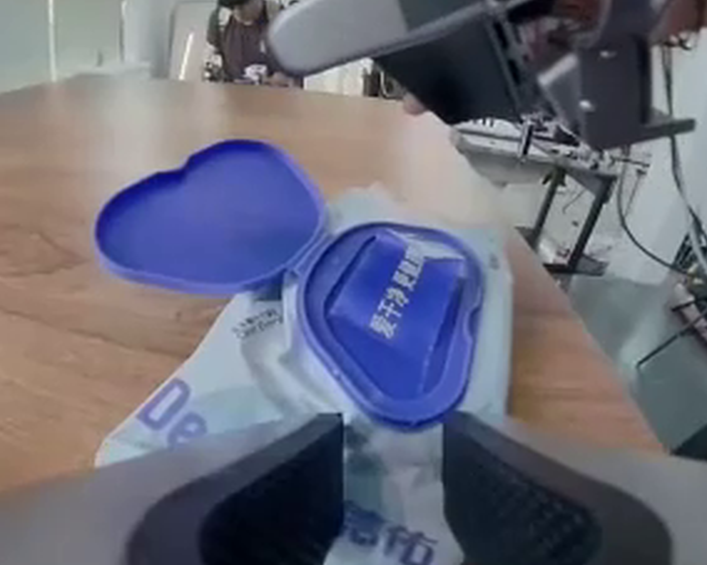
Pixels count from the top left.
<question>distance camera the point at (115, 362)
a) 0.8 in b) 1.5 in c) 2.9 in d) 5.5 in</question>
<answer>d</answer>
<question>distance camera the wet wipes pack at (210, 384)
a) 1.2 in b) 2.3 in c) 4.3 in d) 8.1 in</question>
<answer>c</answer>
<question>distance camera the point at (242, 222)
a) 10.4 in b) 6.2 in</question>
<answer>b</answer>
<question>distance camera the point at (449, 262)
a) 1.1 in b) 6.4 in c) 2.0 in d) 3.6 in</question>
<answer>b</answer>
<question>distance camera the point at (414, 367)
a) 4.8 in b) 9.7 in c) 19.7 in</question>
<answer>a</answer>
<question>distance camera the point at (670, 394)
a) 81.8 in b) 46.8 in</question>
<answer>b</answer>
